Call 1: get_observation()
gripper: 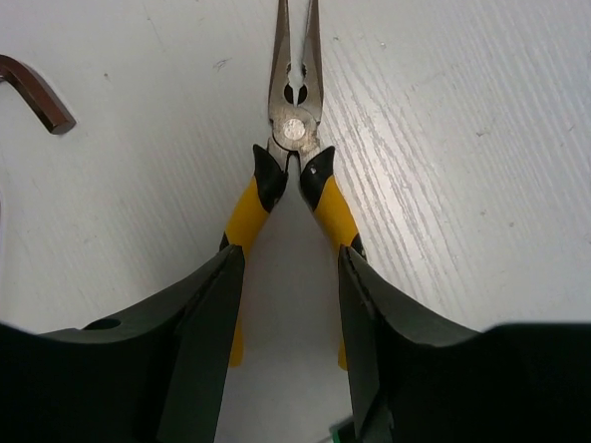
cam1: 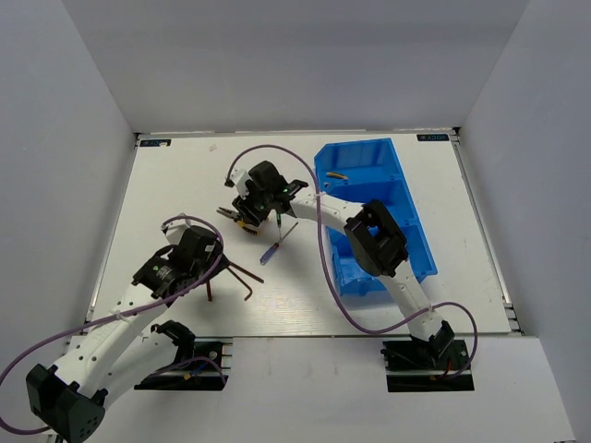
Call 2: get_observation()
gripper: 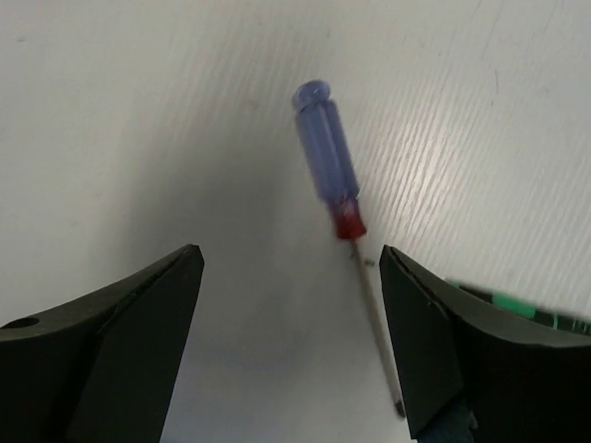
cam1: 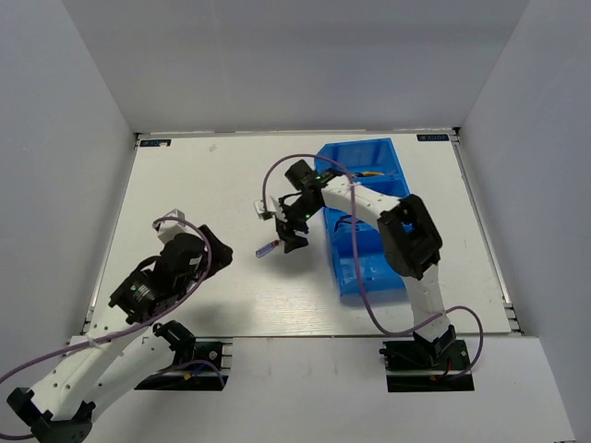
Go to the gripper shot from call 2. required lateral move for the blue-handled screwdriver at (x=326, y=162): Right.
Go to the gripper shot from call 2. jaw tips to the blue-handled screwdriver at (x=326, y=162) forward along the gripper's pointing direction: 53 mm.
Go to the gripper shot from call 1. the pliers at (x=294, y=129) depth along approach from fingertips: 47 mm.
